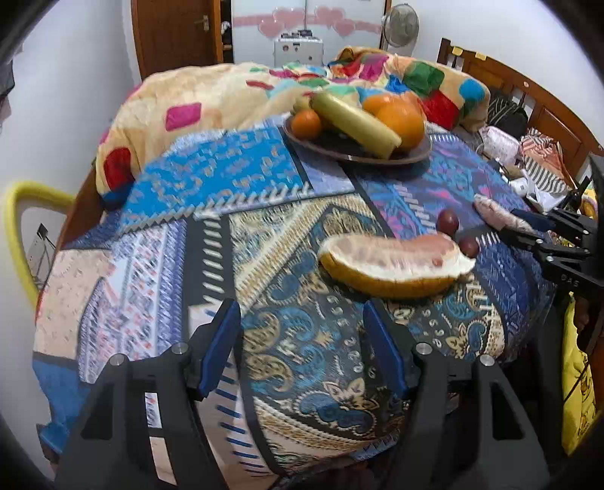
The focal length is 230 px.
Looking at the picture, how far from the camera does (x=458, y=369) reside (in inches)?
2.37

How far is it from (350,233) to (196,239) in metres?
0.12

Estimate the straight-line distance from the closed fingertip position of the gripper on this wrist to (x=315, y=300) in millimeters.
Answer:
12

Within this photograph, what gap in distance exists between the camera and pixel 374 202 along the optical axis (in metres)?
0.20

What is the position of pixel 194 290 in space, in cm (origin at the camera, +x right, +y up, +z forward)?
(-7.3, -3.2, 14.2)

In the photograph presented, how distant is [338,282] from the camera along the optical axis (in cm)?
14.8

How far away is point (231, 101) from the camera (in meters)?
0.45

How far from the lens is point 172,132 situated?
41.6 centimetres

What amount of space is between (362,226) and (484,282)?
113 mm

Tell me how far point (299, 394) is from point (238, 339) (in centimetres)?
4.7

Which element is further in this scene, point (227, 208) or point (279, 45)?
point (279, 45)

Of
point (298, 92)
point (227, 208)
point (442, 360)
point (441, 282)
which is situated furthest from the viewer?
point (298, 92)

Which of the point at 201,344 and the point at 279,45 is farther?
the point at 279,45

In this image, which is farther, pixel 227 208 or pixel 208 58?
pixel 208 58

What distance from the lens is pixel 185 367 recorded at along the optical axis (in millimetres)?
64

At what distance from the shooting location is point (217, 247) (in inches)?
6.54

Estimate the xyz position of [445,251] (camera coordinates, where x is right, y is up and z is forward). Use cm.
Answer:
(10.0, -0.6, 14.1)

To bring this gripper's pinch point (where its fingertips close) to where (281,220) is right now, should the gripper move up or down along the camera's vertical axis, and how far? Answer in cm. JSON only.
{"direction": "up", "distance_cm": 5.3}

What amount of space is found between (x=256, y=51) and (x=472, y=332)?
212.5cm

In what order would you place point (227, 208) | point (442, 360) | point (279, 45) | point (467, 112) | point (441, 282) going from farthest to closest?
point (279, 45) > point (467, 112) > point (227, 208) > point (441, 282) > point (442, 360)

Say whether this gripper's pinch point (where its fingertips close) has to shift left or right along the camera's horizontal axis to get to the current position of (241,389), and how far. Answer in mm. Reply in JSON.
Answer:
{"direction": "left", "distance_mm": 32}

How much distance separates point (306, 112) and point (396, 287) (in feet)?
0.68

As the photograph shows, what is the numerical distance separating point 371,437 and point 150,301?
6.29 inches

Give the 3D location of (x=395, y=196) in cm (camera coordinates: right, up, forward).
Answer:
(8.7, 4.4, 20.5)

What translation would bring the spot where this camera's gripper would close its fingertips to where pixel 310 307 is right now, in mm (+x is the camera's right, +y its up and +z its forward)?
(5, -4, 6)

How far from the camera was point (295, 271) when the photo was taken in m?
0.15

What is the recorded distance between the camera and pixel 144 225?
0.596ft
